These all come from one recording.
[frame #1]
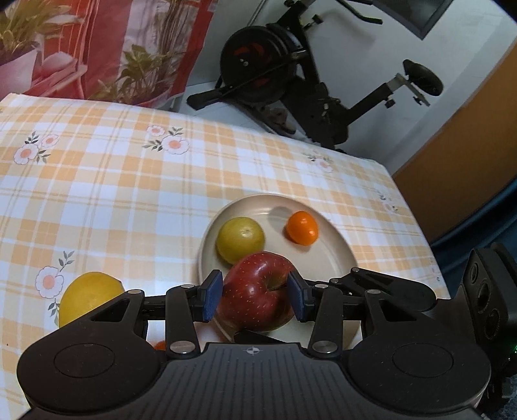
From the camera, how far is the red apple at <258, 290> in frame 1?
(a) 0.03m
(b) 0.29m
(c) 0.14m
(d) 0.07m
c
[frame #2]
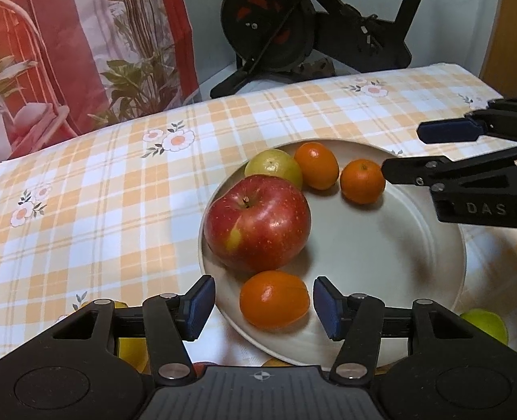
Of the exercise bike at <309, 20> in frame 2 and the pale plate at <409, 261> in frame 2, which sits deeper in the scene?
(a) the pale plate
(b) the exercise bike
b
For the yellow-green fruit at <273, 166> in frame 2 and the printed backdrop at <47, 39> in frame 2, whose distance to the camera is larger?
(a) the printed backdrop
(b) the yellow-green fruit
a
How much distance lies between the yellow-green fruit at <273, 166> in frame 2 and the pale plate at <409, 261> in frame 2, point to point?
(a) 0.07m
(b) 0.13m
b
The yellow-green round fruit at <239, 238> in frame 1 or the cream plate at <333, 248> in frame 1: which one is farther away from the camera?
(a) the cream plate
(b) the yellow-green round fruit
a
